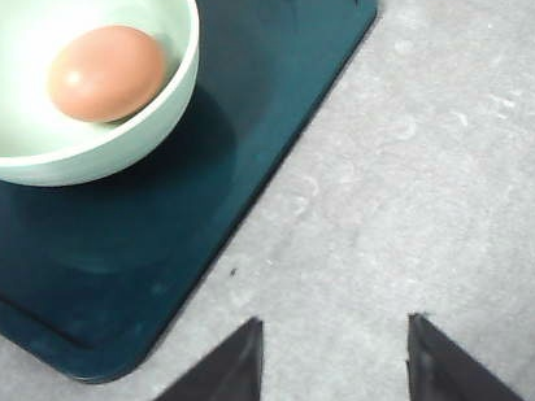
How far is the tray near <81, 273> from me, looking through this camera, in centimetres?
Roughly 27.2cm from the viewpoint.

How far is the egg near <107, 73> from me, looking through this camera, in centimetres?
Roughly 27.5cm from the viewpoint.

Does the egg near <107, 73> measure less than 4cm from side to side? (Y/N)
N.

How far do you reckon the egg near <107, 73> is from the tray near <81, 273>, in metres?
approx 0.094m

